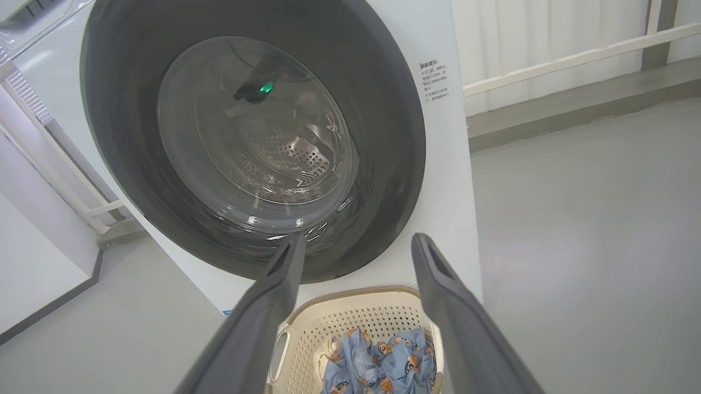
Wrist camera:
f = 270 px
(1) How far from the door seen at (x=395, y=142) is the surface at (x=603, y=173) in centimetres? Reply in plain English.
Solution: My estimate is 84.4 centimetres.
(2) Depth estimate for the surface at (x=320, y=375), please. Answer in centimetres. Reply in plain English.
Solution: Its depth is about 47.5 centimetres.
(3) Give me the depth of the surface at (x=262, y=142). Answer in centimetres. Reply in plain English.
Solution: It's roughly 44.4 centimetres from the lens.
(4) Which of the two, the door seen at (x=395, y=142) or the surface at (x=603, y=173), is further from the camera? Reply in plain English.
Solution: That would be the surface at (x=603, y=173).
